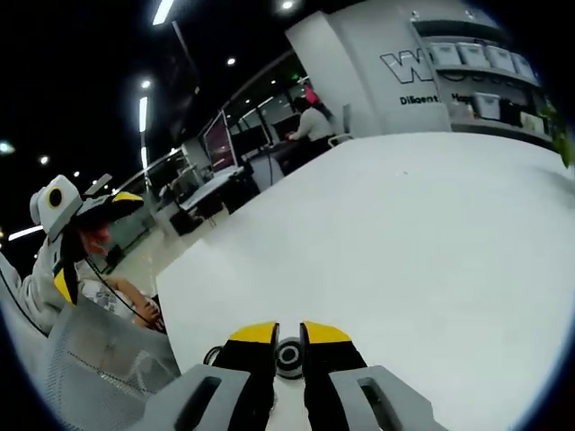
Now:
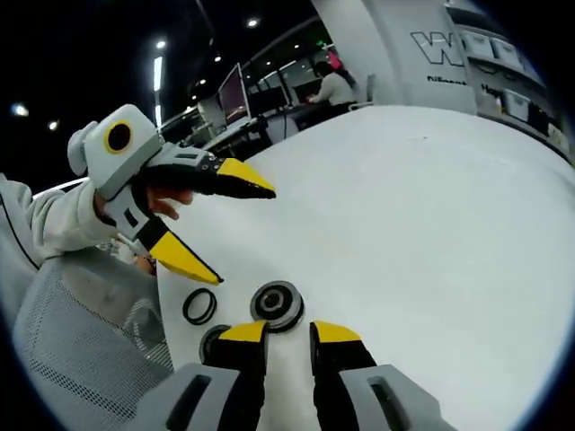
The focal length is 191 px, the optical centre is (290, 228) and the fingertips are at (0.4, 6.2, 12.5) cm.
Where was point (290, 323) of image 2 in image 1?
[301, 373]
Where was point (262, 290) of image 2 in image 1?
[278, 346]
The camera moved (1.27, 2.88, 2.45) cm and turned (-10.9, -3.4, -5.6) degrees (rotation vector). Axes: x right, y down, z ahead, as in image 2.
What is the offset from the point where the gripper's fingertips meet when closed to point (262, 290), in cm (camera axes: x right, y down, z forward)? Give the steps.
Same point in image 1: (278, 346)
Lens distortion: too large to triangulate
Depth ≈ 15.2 cm
Right of the camera ≈ -2.3 cm
Down from the camera ≈ 5.2 cm
Offset = (right, down, depth) − fingertips = (-2.3, 5.2, 15.2) − (0.4, 6.2, 12.5) = (-2.7, -1.0, 2.7) cm
Between the fingers? no
